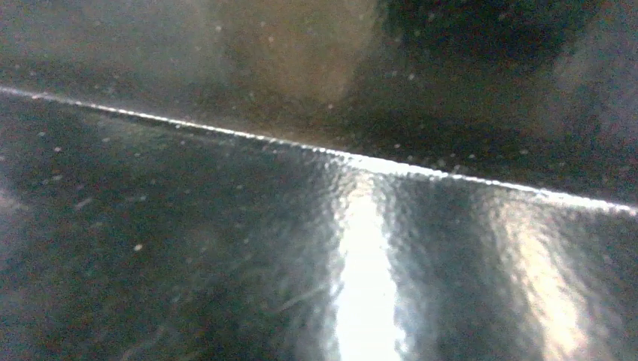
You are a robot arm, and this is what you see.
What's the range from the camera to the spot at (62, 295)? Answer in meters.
0.027 meters

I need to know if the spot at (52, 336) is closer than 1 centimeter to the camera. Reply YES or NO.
NO

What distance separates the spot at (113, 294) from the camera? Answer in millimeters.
28 millimeters

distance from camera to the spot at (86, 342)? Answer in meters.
0.024 meters

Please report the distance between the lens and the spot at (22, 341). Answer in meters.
0.024 meters

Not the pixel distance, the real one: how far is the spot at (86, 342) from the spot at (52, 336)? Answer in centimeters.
0.3 centimeters

